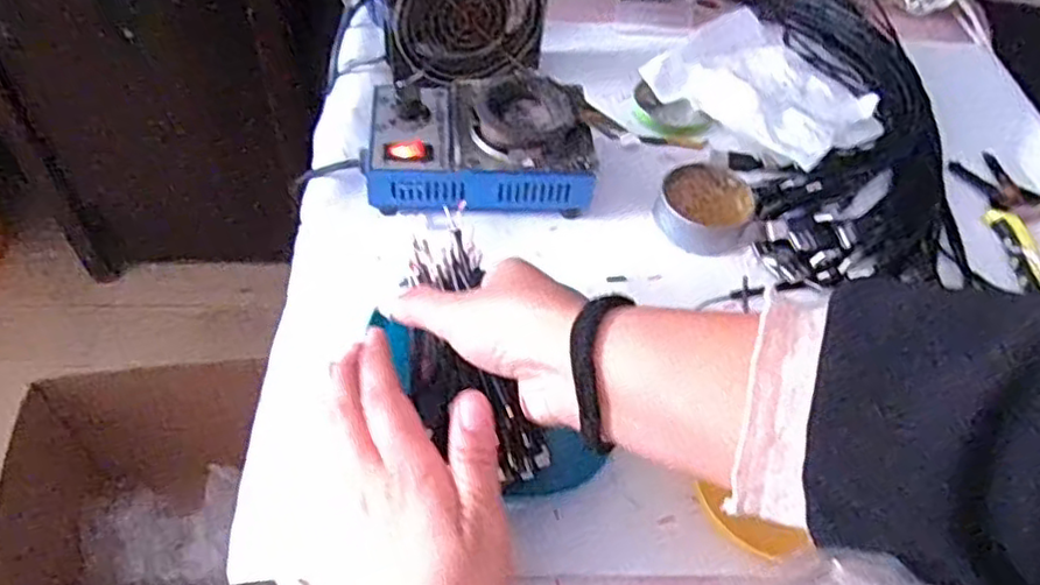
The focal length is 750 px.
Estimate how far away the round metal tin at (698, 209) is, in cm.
52.6
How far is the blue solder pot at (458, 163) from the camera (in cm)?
52.3
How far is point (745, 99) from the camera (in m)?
0.59
